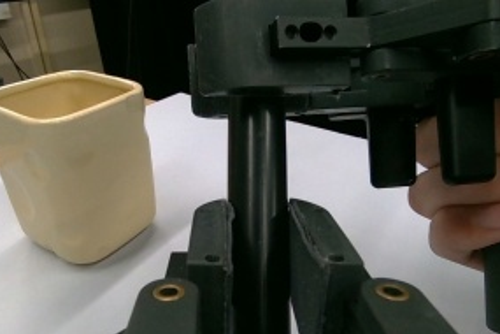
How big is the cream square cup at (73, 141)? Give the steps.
Actual span ≈ 13.2 cm
Endpoints: (51, 74), (110, 252)
Span in pixels = sqrt((110 - 51)^2 + (252 - 74)^2) = 188 px
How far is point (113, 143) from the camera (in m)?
0.231
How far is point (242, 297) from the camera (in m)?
0.089
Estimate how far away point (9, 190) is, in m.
0.255
